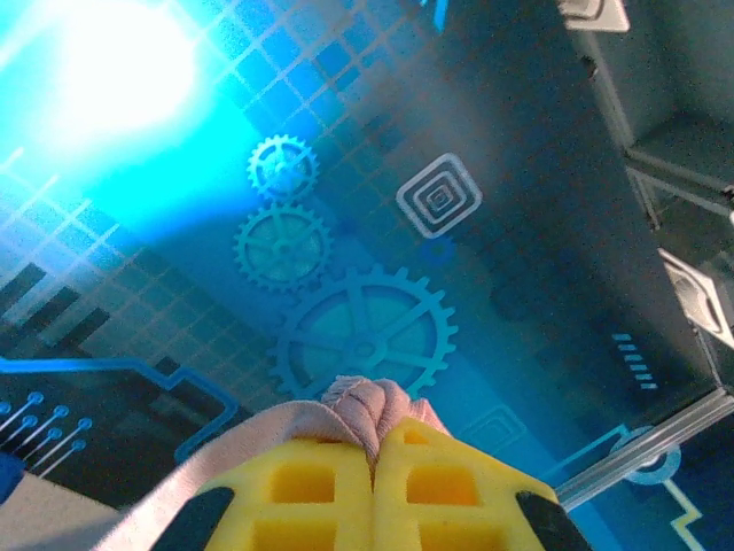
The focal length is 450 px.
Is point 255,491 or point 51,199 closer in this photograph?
point 255,491

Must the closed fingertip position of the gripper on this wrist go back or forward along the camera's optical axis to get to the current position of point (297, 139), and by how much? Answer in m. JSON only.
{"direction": "forward", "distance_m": 0.404}

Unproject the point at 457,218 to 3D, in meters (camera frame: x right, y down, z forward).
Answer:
(0.118, -0.073, 0.584)

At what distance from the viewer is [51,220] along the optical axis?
48.6 cm

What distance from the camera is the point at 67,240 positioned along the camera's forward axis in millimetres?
500

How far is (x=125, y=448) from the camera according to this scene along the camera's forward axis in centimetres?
66.5

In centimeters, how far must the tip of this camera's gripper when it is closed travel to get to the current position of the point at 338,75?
45.2

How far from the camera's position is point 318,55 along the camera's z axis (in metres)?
0.458

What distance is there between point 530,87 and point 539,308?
0.328 m

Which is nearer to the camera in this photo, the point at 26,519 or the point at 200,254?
the point at 200,254

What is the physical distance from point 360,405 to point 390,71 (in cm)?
46.5

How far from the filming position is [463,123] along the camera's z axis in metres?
0.523

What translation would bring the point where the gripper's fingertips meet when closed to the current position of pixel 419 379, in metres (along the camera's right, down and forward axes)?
(0.083, 0.133, 0.624)

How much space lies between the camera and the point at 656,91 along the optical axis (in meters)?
3.281

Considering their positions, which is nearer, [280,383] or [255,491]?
[255,491]

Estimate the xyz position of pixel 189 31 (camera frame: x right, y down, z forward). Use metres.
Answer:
(-0.170, -0.234, 0.426)

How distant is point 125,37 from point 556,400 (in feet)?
2.699

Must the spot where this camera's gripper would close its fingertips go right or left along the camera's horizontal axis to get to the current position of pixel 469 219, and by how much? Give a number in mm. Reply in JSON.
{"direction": "right", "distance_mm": 134}

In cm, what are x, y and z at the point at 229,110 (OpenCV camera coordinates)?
(-14.4, -17.3, 46.8)

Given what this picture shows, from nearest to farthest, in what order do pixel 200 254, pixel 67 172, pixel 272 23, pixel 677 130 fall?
pixel 272 23
pixel 67 172
pixel 200 254
pixel 677 130

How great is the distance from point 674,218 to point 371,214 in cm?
395.4

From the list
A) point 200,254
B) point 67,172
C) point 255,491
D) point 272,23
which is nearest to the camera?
point 255,491

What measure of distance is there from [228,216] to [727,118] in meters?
3.881

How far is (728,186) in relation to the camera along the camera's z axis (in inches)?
115.56

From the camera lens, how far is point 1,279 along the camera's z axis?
0.506 m

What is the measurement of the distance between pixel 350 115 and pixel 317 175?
77 millimetres

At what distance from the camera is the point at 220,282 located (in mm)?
566
